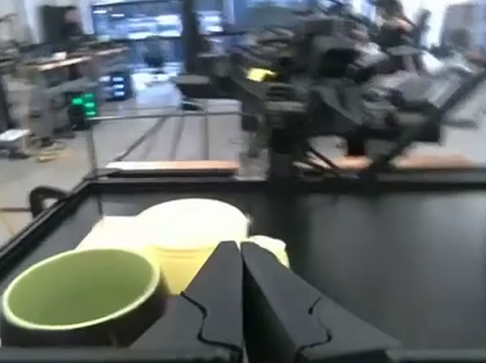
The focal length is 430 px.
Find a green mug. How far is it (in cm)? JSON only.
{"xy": [84, 299], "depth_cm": 26.7}
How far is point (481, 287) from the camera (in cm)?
44.1
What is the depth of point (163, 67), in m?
4.904
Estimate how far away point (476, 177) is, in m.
0.691
